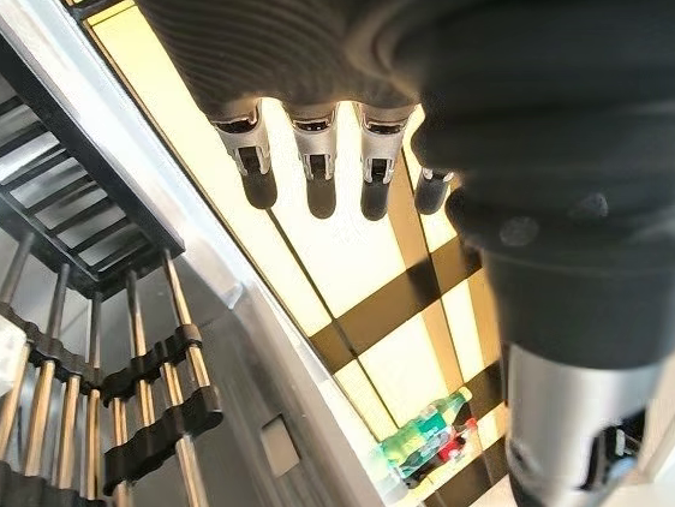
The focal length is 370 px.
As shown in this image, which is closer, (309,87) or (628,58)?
(628,58)

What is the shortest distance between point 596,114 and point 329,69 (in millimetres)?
39

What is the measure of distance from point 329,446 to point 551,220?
24.4 centimetres

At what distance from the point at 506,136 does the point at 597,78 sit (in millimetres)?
11

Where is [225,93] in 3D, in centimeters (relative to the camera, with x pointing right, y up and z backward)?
(-2.1, 3.0, -7.2)

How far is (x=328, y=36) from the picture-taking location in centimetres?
5.5

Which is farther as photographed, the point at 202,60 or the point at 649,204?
the point at 202,60

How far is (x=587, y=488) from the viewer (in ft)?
0.201

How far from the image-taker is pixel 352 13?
4.9 centimetres

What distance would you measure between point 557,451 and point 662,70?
56 mm

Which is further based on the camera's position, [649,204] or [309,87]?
[309,87]

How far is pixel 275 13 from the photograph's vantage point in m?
0.053

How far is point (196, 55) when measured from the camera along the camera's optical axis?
64 mm

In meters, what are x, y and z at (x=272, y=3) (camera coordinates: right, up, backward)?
(-0.009, 0.033, -0.052)

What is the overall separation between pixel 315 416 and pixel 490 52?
270mm

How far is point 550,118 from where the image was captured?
0.044 metres

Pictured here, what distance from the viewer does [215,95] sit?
0.242 ft

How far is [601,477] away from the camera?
0.060 m

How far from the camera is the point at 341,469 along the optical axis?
0.233 meters

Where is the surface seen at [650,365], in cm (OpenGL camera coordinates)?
(4.2, -1.5, -4.8)

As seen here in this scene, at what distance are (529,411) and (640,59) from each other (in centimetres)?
5.1
